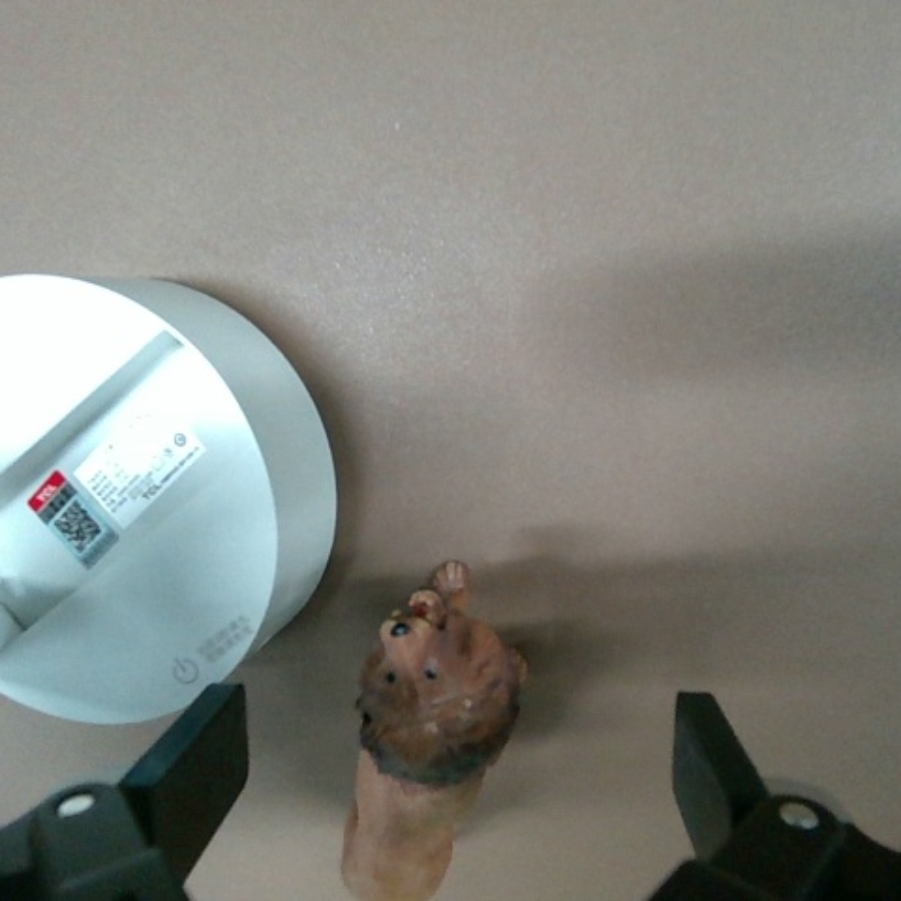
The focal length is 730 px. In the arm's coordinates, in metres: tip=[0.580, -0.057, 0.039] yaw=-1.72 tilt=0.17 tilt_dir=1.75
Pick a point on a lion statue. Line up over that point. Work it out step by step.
Lion statue: at (438, 710)
Where the gripper would land: (461, 733)
Offset right in the picture ≈ 0.001 m
Offset up in the picture ≈ 0.019 m
Picture right, in the arm's axes = (cos(yaw), sin(yaw)) = (cos(-1.72), sin(-1.72)) = (-0.149, -0.989)
Picture up, in the arm's axes = (-sin(yaw), cos(yaw)) = (0.989, -0.149)
Move = offset right · picture right + offset up · picture up = 0.001 · (-0.149, -0.989) + 0.019 · (0.989, -0.149) = (0.019, -0.004) m
Goal = tip + move = (0.580, -0.057) + (0.019, -0.004) = (0.599, -0.061) m
Length of the move = √(0.019² + (-0.004)²) = 0.019 m
Lined up to begin with (within 0.02 m)? 0.019 < 0.02, so yes
